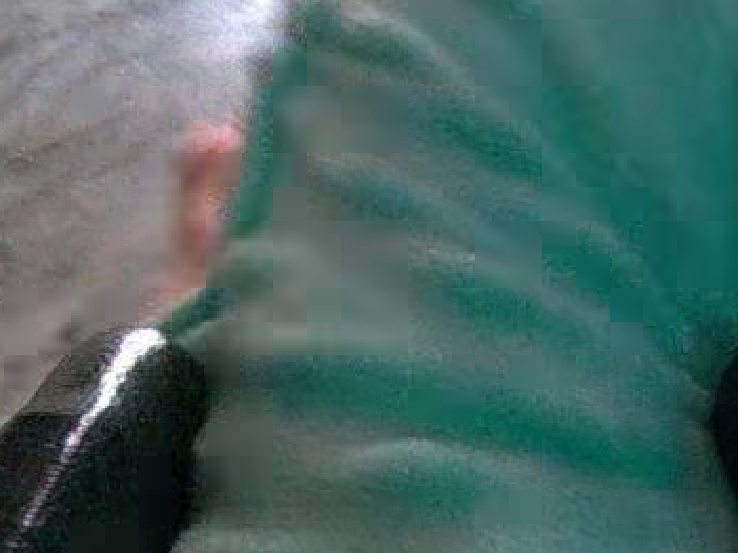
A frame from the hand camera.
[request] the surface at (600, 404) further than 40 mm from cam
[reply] yes
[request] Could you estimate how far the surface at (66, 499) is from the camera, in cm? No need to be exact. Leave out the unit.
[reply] 7
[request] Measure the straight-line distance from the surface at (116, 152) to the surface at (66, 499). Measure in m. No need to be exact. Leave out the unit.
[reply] 0.70
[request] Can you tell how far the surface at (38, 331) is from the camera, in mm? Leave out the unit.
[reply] 606
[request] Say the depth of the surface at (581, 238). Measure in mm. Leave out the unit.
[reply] 92
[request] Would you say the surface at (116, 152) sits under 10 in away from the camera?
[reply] no
